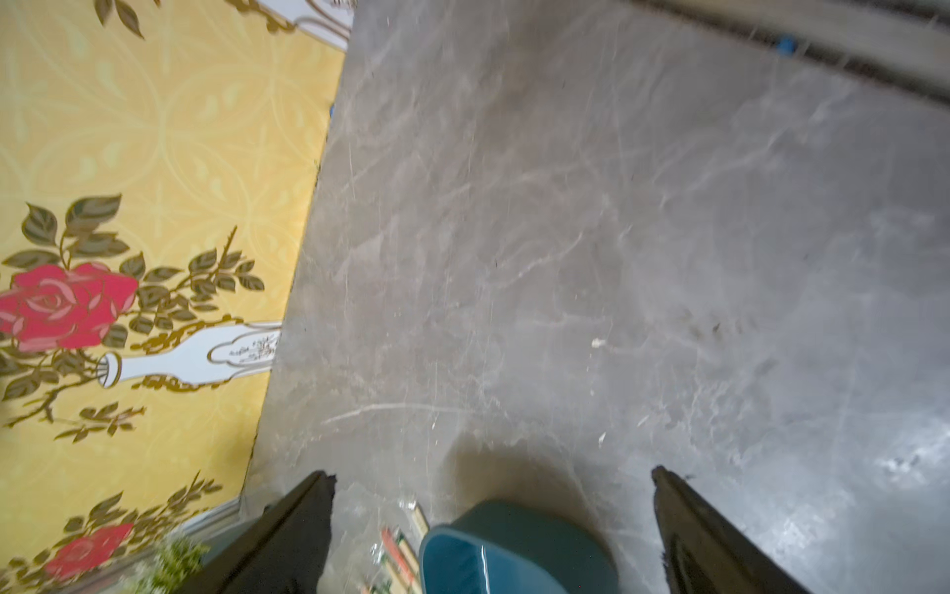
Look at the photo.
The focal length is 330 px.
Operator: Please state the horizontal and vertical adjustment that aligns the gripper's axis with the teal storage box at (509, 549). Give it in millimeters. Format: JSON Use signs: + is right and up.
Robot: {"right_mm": 19, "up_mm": -161}
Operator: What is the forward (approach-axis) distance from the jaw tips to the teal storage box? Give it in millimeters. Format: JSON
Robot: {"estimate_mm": 72}
